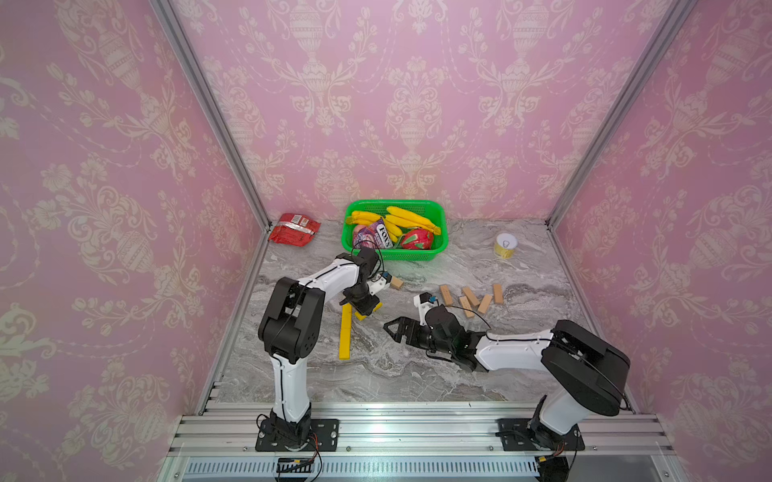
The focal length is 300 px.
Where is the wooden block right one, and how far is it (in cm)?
(446, 295), 100.1 cm
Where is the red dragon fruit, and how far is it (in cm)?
(419, 238), 105.8 cm
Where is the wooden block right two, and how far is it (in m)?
(473, 300), 0.991 m
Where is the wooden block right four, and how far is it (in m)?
(498, 288), 1.031 m
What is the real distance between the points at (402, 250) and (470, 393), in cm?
51.3
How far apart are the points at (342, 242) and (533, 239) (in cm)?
74.3
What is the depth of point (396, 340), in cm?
75.7
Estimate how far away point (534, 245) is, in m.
1.161
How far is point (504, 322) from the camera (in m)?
0.953
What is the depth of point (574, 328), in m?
0.498
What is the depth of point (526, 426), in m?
0.762
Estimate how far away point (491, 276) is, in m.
1.067
